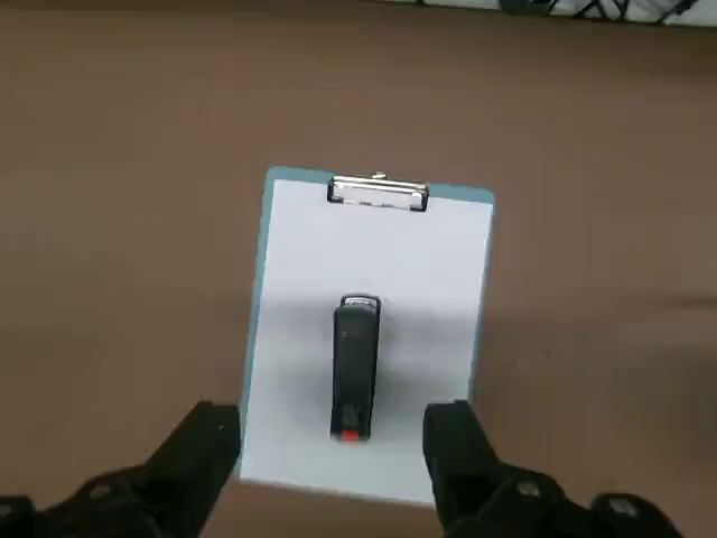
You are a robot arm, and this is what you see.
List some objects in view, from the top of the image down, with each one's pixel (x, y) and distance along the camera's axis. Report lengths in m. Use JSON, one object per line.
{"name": "blue clipboard", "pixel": [296, 202], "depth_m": 0.417}
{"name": "white paper sheet", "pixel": [426, 269], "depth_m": 0.411}
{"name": "black stapler", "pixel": [356, 318], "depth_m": 0.331}

